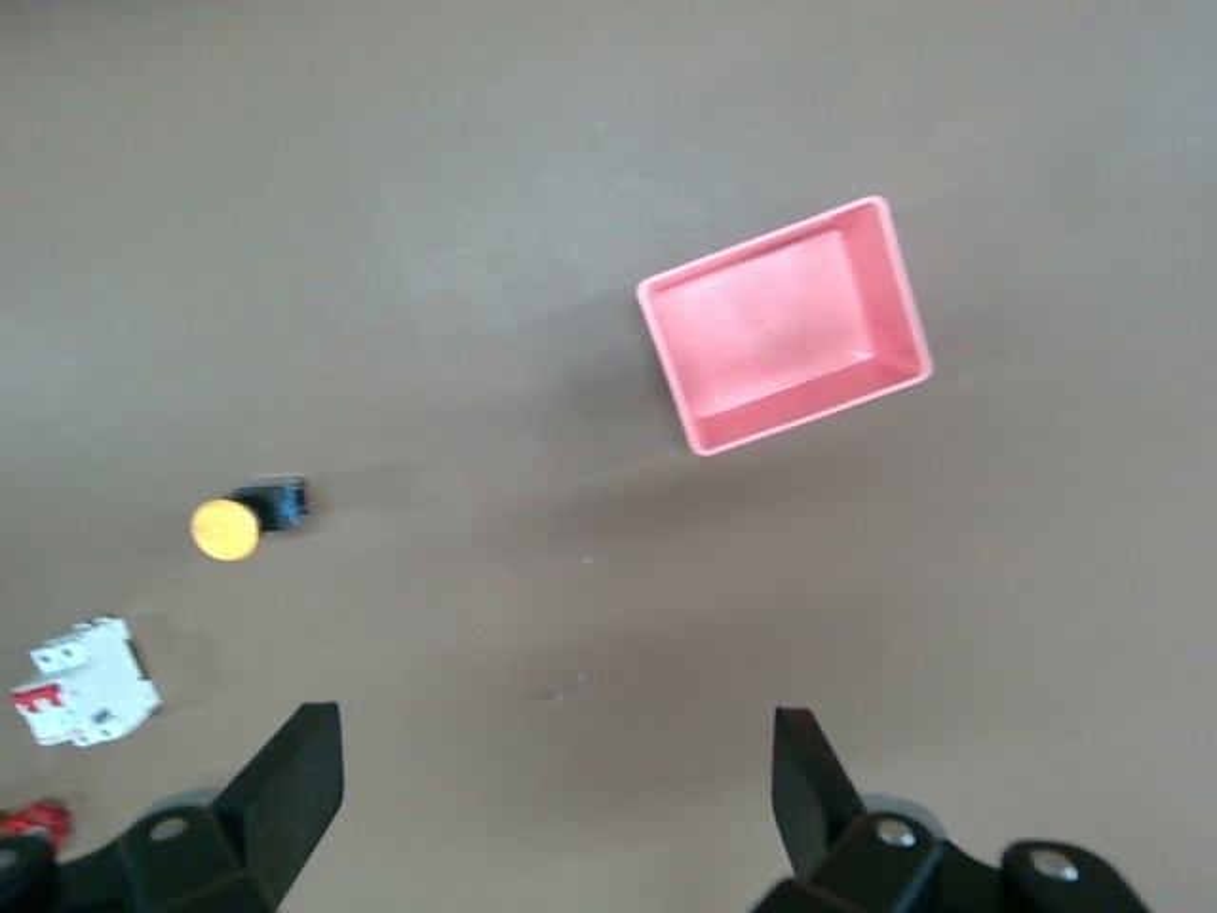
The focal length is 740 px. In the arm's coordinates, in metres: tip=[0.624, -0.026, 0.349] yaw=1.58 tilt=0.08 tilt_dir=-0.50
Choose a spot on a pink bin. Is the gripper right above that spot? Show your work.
Pink bin: pixel (799, 409)
Spot straight below the gripper: (612, 451)
Error right in the picture ≈ 0.116 m
Error up in the picture ≈ 0.034 m
Picture right, in the arm's axes = (cos(yaw), sin(yaw)) = (cos(1.58), sin(1.58)) = (-0.009, 1.000)
Picture up, in the arm's axes = (-sin(yaw), cos(yaw)) = (-1.000, -0.009)
Move = error right × picture right + error up × picture up = 0.116 × (-0.009, 1.000) + 0.034 × (-1.000, -0.009) = (-0.035, 0.116) m
Target = tip + move = (0.624, -0.026) + (-0.035, 0.116) = (0.589, 0.090) m
Distance to move = √((-0.035)² + 0.116²) = 0.121 m
Lined up (within 0.02 m)? 0.121 ≥ 0.02, so no
